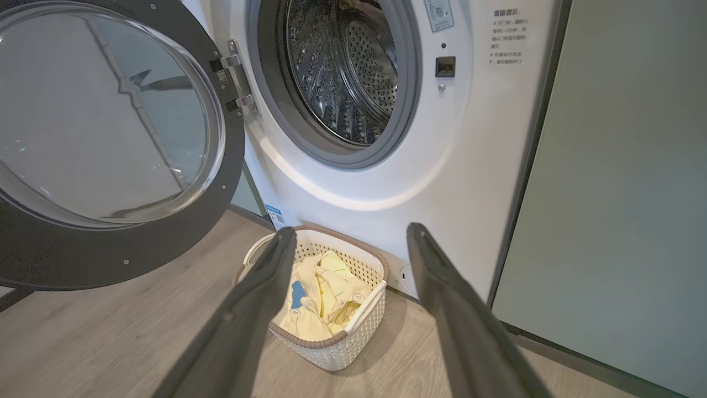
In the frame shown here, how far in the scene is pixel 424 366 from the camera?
0.491 metres

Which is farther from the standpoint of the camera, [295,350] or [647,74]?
[295,350]

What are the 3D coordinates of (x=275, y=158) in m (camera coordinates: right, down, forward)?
(-0.166, -0.090, 0.594)

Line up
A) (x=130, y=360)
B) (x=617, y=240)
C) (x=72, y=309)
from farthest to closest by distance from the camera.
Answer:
(x=72, y=309), (x=130, y=360), (x=617, y=240)

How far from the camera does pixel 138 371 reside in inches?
22.41

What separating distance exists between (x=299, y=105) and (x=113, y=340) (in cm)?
73.1

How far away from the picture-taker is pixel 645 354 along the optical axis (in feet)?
1.093

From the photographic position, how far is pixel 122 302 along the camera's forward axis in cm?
74.4

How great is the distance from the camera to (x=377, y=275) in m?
0.551

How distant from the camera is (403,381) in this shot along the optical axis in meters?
0.475

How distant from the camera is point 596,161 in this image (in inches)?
10.00

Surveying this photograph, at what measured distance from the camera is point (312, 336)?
1.583ft

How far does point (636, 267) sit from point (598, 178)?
0.398ft

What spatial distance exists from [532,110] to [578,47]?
0.061m

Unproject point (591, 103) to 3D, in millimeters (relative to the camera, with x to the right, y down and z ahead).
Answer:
(215, -87, 231)

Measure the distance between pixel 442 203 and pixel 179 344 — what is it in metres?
0.661

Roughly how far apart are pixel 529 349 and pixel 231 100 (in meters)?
0.726

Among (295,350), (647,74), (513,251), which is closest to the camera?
(647,74)

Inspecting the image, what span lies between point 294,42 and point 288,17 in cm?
4.7

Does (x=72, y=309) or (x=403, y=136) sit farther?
(x=72, y=309)

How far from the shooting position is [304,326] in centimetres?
50.4

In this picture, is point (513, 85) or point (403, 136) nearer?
point (513, 85)

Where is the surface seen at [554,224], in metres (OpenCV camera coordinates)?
(0.240, 0.029, 0.313)
